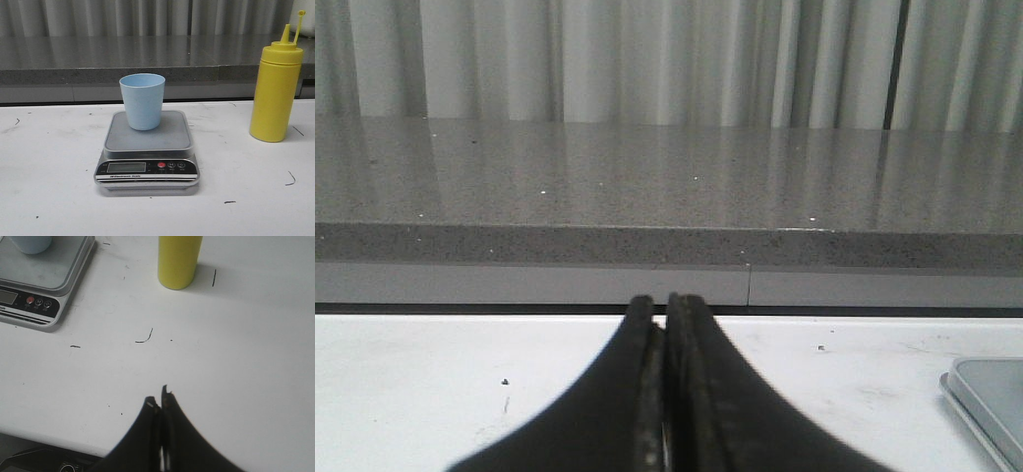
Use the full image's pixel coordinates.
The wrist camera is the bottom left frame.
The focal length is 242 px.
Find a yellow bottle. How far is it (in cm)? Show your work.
Location: (179, 260)
Endpoints: (158, 263), (197, 263)
Size in the image = 197 - 158 = 39 px
Physical size ~ 5.9 cm
Depth = focal length * physical size / size in the image = 242 * 5.9 / 39 = 36.6 cm
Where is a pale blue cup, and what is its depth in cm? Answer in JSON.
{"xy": [30, 243], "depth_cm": 36.8}
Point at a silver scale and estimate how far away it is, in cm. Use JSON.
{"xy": [54, 290], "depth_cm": 37.1}
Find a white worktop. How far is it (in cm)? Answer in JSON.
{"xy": [235, 359], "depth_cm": 36.5}
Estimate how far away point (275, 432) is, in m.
0.32
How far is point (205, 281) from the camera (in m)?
0.42
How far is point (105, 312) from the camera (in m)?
0.40
